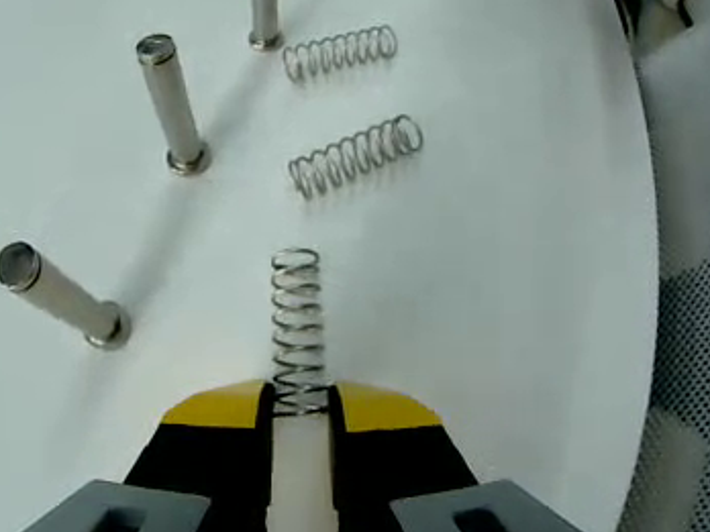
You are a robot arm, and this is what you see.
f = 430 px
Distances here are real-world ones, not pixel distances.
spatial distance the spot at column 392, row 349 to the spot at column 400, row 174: 2.6 in
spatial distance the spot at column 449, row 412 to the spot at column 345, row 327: 1.8 in
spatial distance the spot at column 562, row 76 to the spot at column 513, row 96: 1.8 in
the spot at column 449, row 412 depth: 5.3 in
